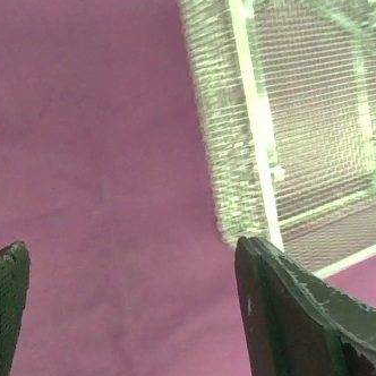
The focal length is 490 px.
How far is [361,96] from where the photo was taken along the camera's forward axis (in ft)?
1.406

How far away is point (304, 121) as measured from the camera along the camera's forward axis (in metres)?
0.396

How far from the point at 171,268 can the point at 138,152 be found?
0.278ft

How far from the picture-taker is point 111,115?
0.310m

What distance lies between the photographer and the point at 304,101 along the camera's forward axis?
1.296ft

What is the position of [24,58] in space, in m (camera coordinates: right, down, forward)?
(-0.097, -0.077, 0.280)

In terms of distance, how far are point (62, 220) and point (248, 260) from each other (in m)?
0.190

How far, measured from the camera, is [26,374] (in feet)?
0.962

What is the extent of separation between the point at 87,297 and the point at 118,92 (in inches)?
5.23

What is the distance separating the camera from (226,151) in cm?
32.9

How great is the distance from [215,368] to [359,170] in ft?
0.685

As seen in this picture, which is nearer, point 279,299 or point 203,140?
point 279,299

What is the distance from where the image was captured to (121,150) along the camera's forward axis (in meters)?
0.316

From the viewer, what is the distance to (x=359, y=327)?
8.3 cm

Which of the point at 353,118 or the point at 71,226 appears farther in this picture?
the point at 353,118

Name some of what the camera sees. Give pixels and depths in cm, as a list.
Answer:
- tray [232,116]: 31.3 cm

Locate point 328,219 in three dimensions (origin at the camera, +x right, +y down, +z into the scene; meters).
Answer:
(0.118, 0.026, 0.416)

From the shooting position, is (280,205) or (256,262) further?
(280,205)
